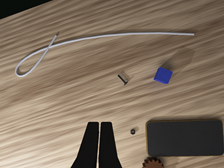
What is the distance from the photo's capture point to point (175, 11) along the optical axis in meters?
0.342

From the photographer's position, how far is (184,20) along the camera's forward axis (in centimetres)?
34.1

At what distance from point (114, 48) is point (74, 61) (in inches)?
3.69

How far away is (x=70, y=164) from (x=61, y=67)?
0.703 feet

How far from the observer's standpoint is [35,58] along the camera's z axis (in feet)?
1.178

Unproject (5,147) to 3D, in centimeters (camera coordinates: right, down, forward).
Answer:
(-24.2, 14.4, 36.0)

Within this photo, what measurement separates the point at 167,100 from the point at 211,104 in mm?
91

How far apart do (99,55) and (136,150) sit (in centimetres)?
22.3

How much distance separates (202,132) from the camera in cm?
32.7

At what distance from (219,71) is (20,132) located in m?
0.455

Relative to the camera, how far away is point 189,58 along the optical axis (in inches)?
13.34

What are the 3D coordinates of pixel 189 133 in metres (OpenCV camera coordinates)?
(0.159, 0.103, 0.328)

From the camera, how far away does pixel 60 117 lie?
1.159 ft

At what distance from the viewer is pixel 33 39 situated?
0.360m

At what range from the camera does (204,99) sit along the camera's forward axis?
33.5cm

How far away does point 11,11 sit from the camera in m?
0.790

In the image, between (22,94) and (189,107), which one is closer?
(189,107)

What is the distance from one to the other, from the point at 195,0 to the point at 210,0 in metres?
0.030

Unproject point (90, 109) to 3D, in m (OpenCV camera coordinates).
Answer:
(-0.048, 0.056, 0.350)
